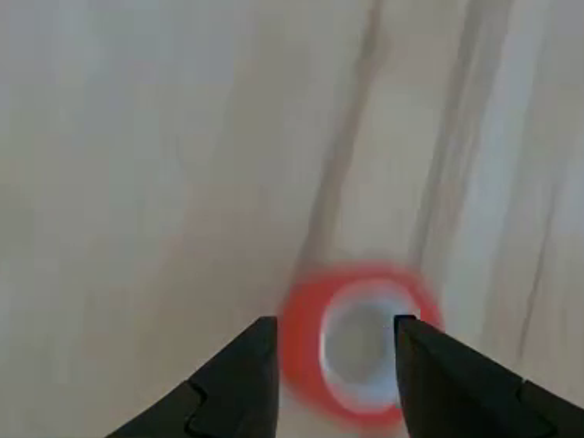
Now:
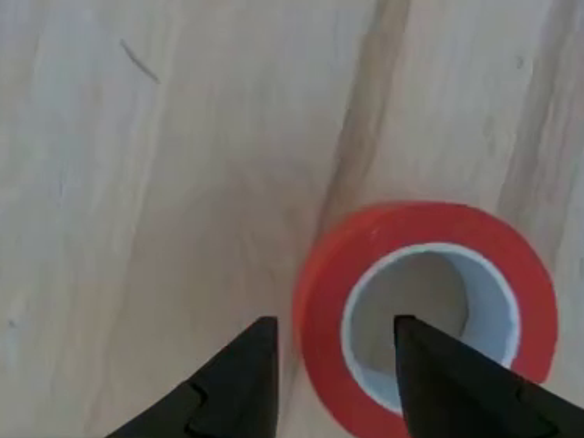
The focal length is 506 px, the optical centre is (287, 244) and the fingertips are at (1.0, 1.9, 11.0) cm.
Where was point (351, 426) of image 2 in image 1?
[324, 417]
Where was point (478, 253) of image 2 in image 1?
[399, 296]
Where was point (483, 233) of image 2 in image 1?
[402, 284]
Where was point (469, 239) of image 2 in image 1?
[394, 288]
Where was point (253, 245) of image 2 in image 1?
[250, 293]
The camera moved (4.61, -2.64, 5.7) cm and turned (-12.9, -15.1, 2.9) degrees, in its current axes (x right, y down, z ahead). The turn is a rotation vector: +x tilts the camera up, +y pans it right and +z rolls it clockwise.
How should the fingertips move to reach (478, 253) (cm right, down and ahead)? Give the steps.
Same point in image 1: (399, 296)
Lens distortion: small
With the camera's turn undone = (399, 296) rotated by (12.9, 15.1, -2.9) degrees = (552, 170)
Disparity in y = 170 - 253 = -83 px
Pixels from centre = 170 - 244 = -74 px
Depth = (focal length * move down - pixels from centre * move ahead) / disparity = (506 * (-2.64) - (-74) * 5.7) / (-83) = (-1335.84 - (-421.8)) / (-83) = -914.04 / (-83) = 11.0 cm
Right of the camera = (x - centre x) * depth / focal length = (478 - 287) * 11.0 / 506 = 4.2 cm
Down from the camera = (y - centre y) * depth / focal length = (253 - 244) * 11.0 / 506 = 0.2 cm
From the fingertips = (right, down, depth) - fingertips = (4.2, 0.2, 11.0) - (1.0, 1.9, 11.0) = (3.2, -1.7, 0.0) cm
Between the fingers? maybe
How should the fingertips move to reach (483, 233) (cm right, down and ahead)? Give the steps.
Same point in image 1: (402, 284)
Lens distortion: small
With the camera's turn undone = (402, 284) rotated by (12.9, 15.1, -2.9) degrees = (556, 157)
Disparity in y = 157 - 233 = -76 px
Pixels from centre = 157 - 244 = -87 px
Depth = (focal length * move down - pixels from centre * move ahead) / disparity = (506 * (-2.64) - (-87) * 5.7) / (-76) = (-1335.84 - (-495.9)) / (-76) = -839.94 / (-76) = 11.1 cm
Right of the camera = (x - centre x) * depth / focal length = (483 - 287) * 11.1 / 506 = 4.3 cm
Down from the camera = (y - centre y) * depth / focal length = (233 - 244) * 11.1 / 506 = -0.2 cm
From the fingertips = (right, down, depth) - fingertips = (4.3, -0.2, 11.1) - (1.0, 1.9, 11.0) = (3.3, -2.1, 0.1) cm
Between the fingers? no
